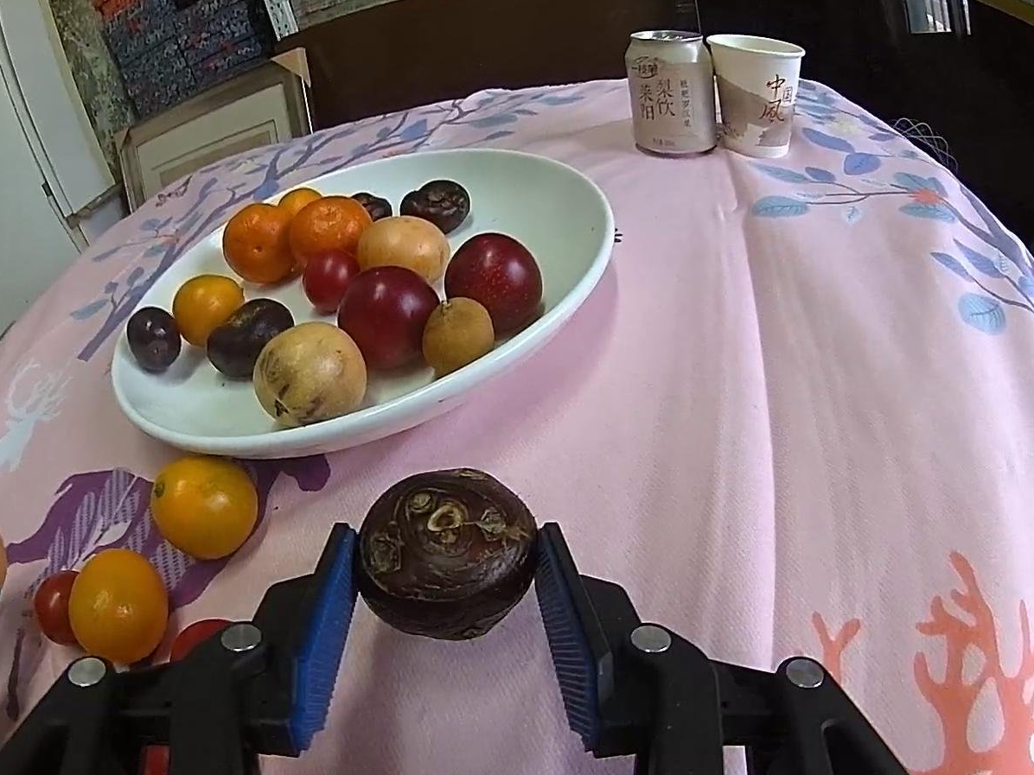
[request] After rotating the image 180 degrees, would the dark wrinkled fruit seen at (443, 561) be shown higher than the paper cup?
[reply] Yes
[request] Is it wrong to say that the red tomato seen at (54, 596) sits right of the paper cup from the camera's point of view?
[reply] Yes
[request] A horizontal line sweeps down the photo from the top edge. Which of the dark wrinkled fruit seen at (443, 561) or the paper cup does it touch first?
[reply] The paper cup
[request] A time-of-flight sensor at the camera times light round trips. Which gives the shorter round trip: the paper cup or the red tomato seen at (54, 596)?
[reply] The red tomato
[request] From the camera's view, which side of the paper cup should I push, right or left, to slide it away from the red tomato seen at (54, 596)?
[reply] Left
